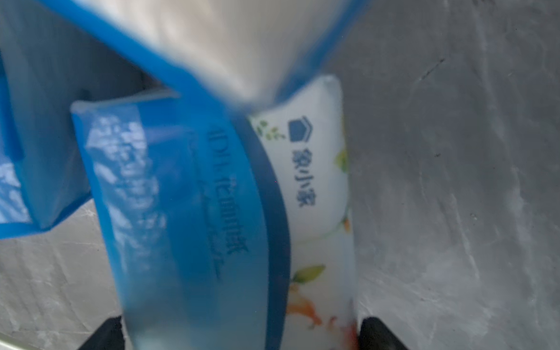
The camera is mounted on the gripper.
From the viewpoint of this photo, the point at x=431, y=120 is 16.9cm away.
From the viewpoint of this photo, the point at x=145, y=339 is 8.7cm away.
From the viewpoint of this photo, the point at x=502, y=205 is 18.7cm away.
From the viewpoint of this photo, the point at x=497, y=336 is 21.3cm away.
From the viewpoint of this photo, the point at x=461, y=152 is 17.5cm away.
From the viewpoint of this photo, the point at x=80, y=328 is 19.1cm away.
